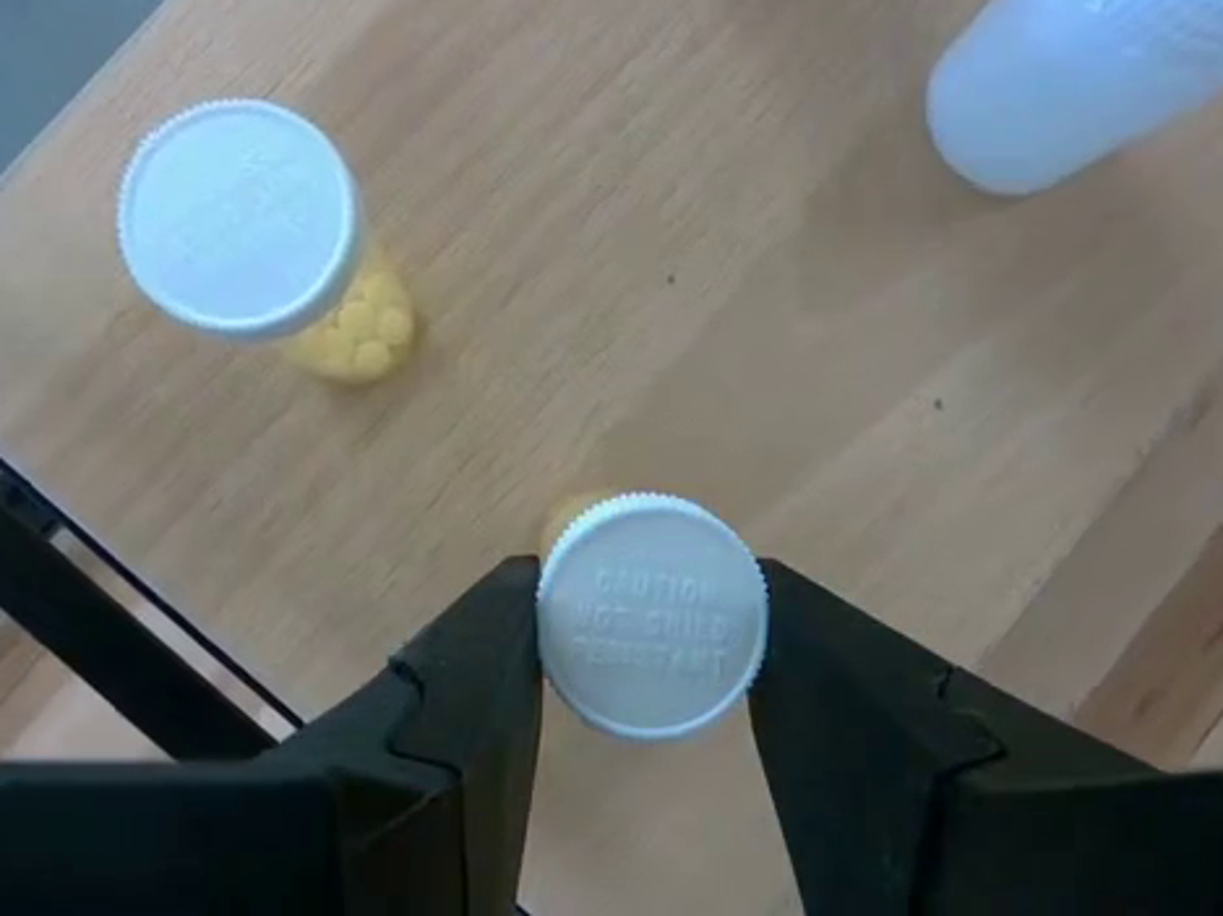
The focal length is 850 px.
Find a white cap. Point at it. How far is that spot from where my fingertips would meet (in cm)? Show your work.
Where the fingertips would meet: pixel (657, 601), depth ≈ 11.0 cm
White cap: pixel (650, 617), depth ≈ 9.3 cm
Forward = object depth - fingertip depth = 9.3 - 11.0 = -1.7 cm
Right of the fingertips ≈ -0.2 cm
Down from the fingertips ≈ -0.1 cm
Distance = √(forward² + right² + down²) = √((-1.7)² + (-0.2)² + (-0.1)²) = 1.7 cm
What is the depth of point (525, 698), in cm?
8.5
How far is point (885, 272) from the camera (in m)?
0.157
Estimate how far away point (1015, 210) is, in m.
0.158
